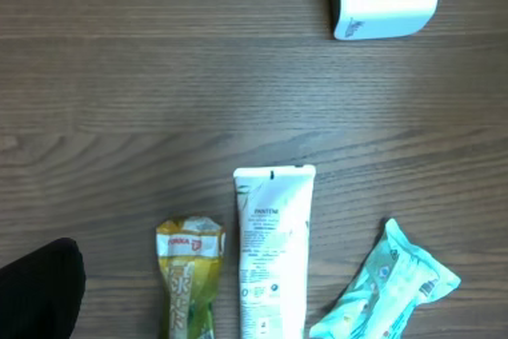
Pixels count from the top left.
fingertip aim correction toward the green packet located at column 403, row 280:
right 3 in, down 9 in
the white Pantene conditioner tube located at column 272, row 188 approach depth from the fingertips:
9 in
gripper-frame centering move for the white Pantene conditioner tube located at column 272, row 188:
left 1 in, down 6 in
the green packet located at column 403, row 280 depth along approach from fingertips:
8 in
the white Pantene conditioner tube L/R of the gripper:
left
